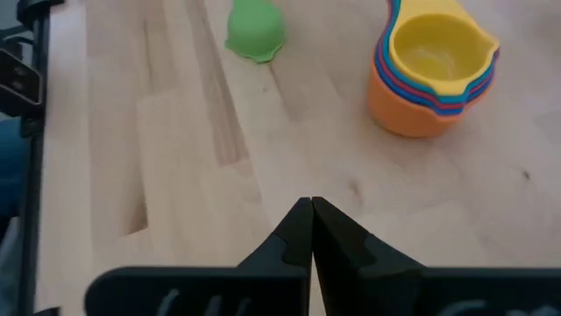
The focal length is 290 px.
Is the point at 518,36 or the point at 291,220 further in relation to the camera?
the point at 518,36

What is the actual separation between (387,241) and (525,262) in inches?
3.56

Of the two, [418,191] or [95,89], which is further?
[95,89]

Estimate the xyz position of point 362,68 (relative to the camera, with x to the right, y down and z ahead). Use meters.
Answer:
(0.076, -0.084, 0.266)

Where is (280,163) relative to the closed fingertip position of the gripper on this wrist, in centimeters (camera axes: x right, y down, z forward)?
(-1.1, -1.4, 12.5)

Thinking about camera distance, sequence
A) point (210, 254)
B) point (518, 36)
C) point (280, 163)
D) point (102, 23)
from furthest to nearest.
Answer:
1. point (102, 23)
2. point (518, 36)
3. point (280, 163)
4. point (210, 254)

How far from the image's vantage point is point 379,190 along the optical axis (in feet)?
0.714

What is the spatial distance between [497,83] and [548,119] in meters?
0.047

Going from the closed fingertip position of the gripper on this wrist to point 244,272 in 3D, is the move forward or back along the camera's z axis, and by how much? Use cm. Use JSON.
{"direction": "back", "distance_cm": 7.4}

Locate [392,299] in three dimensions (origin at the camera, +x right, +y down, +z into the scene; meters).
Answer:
(0.017, 0.021, 0.042)

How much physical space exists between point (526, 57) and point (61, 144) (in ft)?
1.426

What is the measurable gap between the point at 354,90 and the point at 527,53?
16.2cm

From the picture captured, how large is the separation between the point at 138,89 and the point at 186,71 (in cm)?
5.0

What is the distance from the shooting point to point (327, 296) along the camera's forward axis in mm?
81

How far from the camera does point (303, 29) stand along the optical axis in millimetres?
293

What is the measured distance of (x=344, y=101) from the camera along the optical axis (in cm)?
25.3

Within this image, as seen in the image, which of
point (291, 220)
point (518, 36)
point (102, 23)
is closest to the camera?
point (291, 220)

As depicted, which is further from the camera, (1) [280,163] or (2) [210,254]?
(1) [280,163]

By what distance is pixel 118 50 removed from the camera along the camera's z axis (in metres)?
0.304

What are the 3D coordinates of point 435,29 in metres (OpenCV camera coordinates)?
(0.114, -0.096, 0.208)

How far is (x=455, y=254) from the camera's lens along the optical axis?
19.5 cm

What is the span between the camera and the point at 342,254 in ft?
0.212

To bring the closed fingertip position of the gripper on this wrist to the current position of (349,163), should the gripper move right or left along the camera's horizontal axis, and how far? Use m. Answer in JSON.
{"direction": "right", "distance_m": 0.044}

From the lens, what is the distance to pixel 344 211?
0.702ft

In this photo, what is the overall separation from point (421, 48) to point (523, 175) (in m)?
0.124

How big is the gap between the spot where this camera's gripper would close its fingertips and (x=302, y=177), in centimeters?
11.9

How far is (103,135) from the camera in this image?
0.261 meters
